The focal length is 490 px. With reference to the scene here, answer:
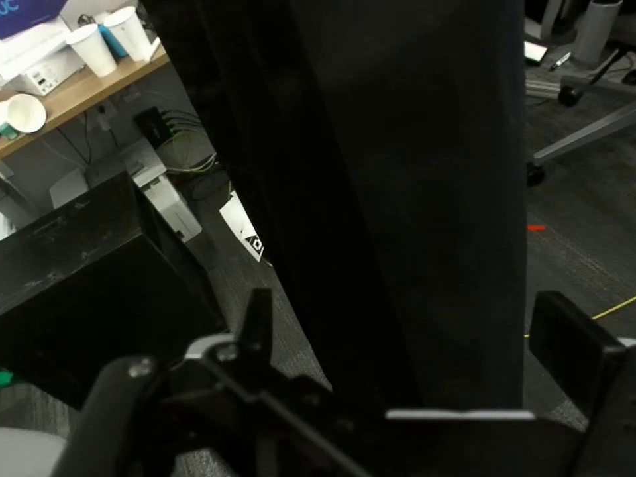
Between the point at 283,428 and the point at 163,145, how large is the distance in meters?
2.289

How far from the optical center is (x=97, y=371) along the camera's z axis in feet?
4.655

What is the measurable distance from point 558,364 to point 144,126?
7.158 feet

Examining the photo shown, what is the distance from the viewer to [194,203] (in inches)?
82.79

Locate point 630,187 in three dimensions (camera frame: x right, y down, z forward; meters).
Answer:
(0.915, -0.149, 1.436)

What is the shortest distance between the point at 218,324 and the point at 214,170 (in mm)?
923

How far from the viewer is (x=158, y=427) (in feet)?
0.323

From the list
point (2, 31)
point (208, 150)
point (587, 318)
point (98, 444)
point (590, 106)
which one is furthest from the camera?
point (208, 150)

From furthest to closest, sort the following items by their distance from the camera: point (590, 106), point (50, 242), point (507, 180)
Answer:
1. point (590, 106)
2. point (50, 242)
3. point (507, 180)

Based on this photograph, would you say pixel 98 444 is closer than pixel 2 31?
Yes

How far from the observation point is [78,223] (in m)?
1.341

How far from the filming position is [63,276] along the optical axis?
119.4 centimetres

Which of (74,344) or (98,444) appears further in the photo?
(74,344)

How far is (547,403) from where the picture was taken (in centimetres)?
112.4

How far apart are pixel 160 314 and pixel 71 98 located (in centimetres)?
66.3

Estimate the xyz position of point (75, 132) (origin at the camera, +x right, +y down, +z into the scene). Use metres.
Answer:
(-1.013, -0.444, 2.019)

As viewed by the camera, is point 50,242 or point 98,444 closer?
point 98,444

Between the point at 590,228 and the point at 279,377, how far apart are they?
1509 millimetres

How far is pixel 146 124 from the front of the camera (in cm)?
209.7

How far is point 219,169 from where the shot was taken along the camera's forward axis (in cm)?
220.8

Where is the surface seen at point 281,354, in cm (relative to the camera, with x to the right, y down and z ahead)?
(-10.7, 34.5, 143.5)

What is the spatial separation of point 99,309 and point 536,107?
5.263 ft

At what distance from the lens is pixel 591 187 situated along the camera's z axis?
1.481 metres
